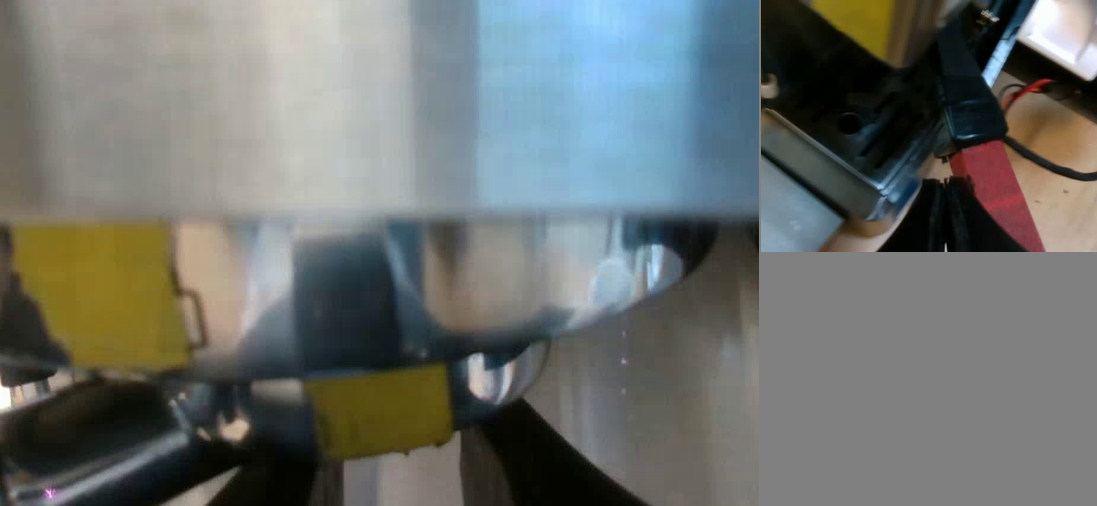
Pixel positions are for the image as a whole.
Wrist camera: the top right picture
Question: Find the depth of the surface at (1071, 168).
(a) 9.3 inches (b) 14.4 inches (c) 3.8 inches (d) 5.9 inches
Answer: b

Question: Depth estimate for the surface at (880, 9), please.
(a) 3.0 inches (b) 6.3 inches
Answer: a

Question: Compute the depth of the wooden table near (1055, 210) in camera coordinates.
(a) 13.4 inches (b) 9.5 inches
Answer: a

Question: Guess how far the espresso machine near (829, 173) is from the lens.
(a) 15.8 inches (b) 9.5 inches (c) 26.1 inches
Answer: b

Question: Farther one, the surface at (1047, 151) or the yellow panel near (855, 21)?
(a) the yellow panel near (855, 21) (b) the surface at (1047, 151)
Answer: b

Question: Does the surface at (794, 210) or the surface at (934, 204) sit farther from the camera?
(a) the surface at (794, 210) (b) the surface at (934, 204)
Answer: a

